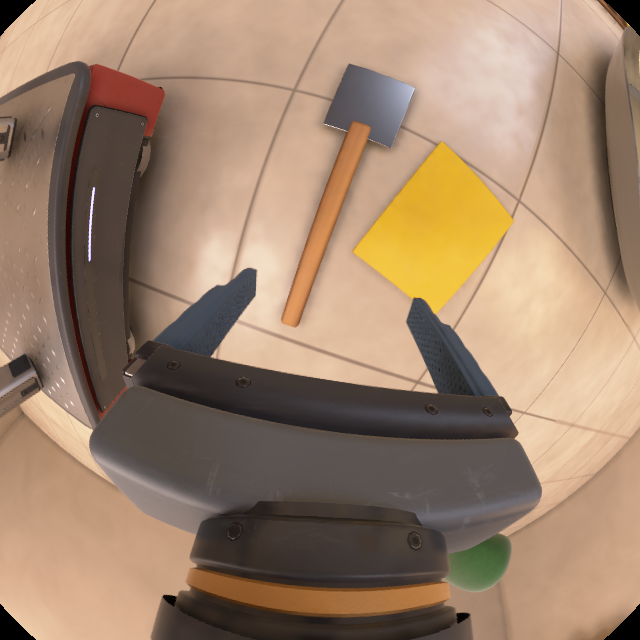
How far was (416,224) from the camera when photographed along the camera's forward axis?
0.306m

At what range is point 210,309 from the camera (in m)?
0.130

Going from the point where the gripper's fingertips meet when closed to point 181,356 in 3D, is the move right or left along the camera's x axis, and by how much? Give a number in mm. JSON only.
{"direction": "left", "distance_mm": 57}

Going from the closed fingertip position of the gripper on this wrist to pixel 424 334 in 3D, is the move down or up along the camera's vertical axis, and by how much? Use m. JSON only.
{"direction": "down", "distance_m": 0.030}

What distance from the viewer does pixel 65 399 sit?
26.9 cm

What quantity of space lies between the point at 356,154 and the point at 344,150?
15 mm

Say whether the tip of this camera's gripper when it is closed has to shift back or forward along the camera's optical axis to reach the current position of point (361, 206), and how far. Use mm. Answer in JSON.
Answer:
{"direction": "forward", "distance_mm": 99}

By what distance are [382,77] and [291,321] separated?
0.363 meters

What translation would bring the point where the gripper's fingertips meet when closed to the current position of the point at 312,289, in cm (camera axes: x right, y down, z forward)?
(-2.2, -2.3, 15.6)

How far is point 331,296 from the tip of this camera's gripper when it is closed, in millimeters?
160

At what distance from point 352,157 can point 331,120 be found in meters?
0.056

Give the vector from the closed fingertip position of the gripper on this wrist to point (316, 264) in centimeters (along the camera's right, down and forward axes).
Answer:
(-1.6, -5.3, 12.5)

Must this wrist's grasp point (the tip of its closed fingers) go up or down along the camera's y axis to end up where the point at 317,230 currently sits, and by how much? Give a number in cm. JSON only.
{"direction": "up", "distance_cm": 9.3}

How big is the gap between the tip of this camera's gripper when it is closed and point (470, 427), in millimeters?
154

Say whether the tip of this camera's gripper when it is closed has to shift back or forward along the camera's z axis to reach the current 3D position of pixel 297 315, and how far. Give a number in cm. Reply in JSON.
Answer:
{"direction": "forward", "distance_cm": 16.1}

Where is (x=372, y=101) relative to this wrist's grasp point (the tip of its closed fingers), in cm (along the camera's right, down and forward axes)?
(5.3, -24.7, 2.4)

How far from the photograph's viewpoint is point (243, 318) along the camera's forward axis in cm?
39.2

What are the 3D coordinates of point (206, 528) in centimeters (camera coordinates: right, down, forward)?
(-2.3, 4.3, 3.7)

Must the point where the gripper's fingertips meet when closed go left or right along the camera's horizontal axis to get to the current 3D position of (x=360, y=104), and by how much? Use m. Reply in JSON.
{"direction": "right", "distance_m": 0.038}

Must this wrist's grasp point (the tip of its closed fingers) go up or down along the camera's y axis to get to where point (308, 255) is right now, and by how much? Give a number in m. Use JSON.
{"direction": "up", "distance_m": 0.064}
